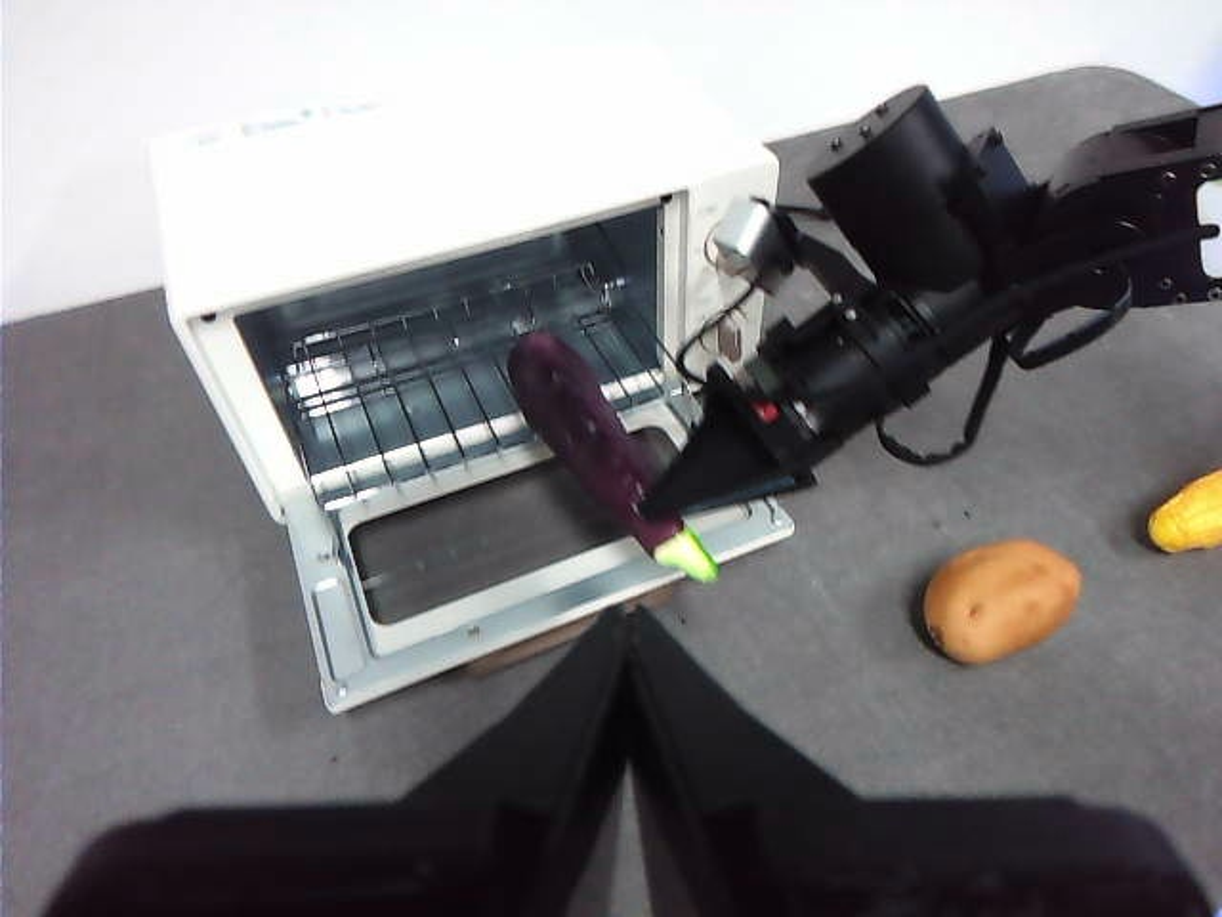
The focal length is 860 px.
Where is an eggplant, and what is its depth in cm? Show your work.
Pixel: (583, 436)
Edges: (579, 481), (639, 443)
Size in the image = √((639 − 579)² + (481 − 443)²) = 71 px
True size ≈ 4.2 cm
Distance = focal length × true size / size in the image = 860 × 4.2 / 71 = 50.9 cm
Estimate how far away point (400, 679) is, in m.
0.475
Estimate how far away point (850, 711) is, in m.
0.504
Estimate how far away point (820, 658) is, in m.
0.527
